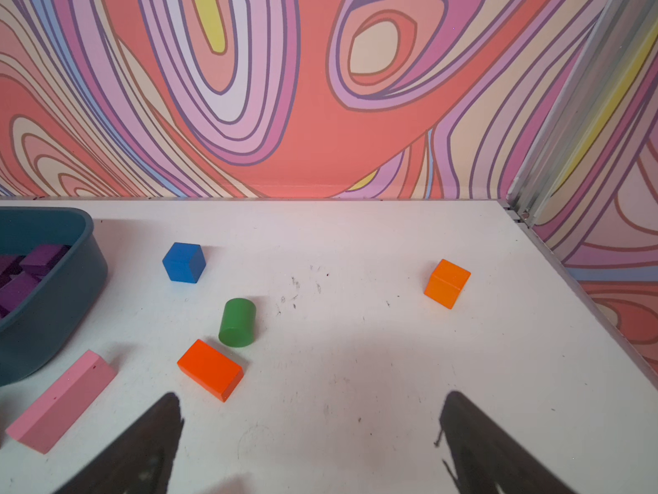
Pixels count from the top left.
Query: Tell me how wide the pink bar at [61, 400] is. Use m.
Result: approx. 0.031 metres
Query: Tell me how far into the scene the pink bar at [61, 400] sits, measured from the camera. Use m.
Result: approx. 0.202 metres
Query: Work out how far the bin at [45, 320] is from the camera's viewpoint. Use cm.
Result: approx. 23.4 centimetres
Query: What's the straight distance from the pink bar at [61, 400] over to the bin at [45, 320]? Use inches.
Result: approx. 2.8 inches
